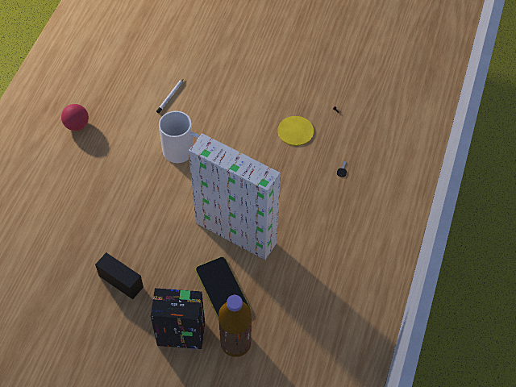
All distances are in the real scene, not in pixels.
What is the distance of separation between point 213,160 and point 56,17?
0.864 metres

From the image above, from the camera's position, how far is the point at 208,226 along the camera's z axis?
2022 millimetres

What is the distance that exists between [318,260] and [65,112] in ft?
2.348

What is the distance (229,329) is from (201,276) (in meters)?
0.237

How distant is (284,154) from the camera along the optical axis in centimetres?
215.4

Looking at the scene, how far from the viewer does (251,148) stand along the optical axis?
2.162m

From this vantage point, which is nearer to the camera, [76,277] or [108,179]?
[76,277]

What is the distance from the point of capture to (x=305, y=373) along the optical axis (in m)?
1.852

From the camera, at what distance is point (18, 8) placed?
11.582ft

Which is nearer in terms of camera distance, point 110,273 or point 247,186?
point 247,186

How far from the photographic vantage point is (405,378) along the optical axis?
1.341 m

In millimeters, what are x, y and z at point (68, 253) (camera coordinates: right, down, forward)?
(-432, 137, 2001)

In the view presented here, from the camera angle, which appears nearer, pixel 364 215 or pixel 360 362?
pixel 360 362

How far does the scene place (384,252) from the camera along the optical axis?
6.591 ft

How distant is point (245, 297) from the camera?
1937 millimetres

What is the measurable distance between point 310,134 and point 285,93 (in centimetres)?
14.7

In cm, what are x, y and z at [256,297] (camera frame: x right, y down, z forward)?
(-0.3, 23.2, 194.5)
